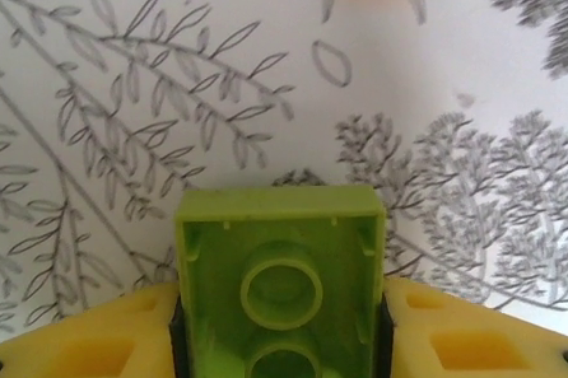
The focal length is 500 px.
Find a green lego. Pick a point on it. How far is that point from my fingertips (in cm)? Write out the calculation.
Where the fingertips would meet: pixel (281, 301), depth ≈ 9.4 cm
Green lego: pixel (283, 275), depth ≈ 8.1 cm
Ahead = object depth - fingertip depth = 8.1 - 9.4 = -1.3 cm
Right of the fingertips ≈ 0.0 cm
Down from the fingertips ≈ -0.9 cm
Straight-line distance = √(ahead² + right² + down²) = √((-1.3)² + 0.0² + (-0.9)²) = 1.6 cm
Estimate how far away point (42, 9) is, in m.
0.079
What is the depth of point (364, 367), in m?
0.084
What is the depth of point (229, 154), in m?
0.088
